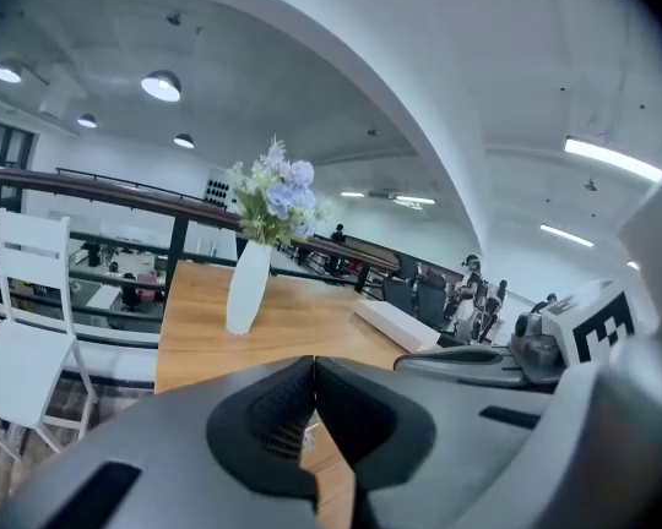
Ranking the surface at (166, 318) and the surface at (383, 105) by depth, the farther comes out as the surface at (383, 105).
Seen from the camera, the surface at (269, 203) lies at a depth of 26 centimeters.
The surface at (348, 252) appears at a camera distance of 126 centimeters.
